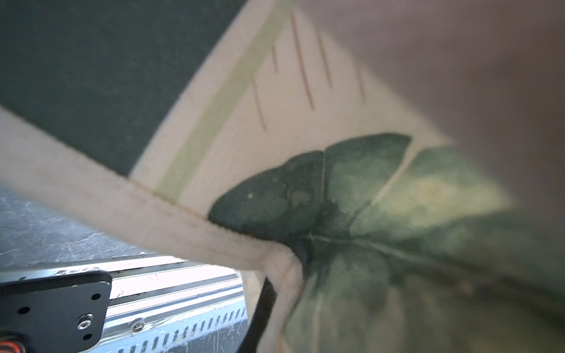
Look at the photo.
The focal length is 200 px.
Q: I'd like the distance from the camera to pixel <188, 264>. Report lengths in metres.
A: 0.229 m
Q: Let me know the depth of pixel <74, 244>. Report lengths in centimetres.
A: 16.1 cm
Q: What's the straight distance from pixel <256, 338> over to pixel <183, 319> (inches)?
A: 9.6 in
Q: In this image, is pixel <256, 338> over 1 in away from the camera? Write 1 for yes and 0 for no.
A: 1
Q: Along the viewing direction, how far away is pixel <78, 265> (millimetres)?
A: 167 mm
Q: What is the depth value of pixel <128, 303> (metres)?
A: 0.201 m
